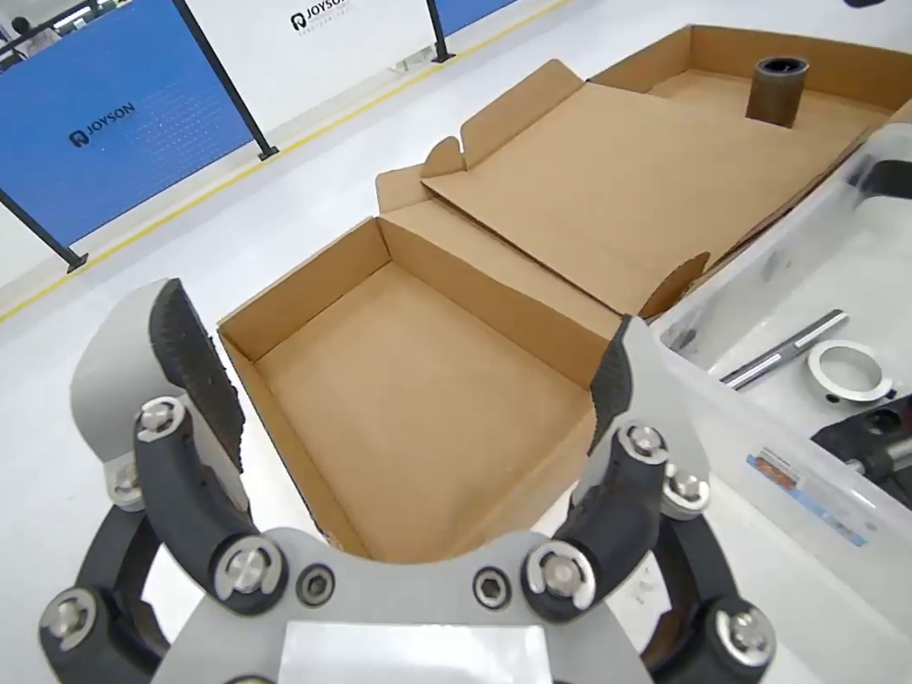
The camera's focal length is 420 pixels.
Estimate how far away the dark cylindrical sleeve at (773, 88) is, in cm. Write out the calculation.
Actual span ≈ 5.2 cm
Opposite edges: (751, 83), (801, 95)
Span in the image = √((801 − 751)² + (95 − 83)²) = 51 px
Depth = focal length × actual span ÷ span in the image = 420 × 5.2 ÷ 51 = 42.8 cm
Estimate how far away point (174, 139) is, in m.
2.40
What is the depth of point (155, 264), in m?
2.14
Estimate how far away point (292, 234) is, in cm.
192.6
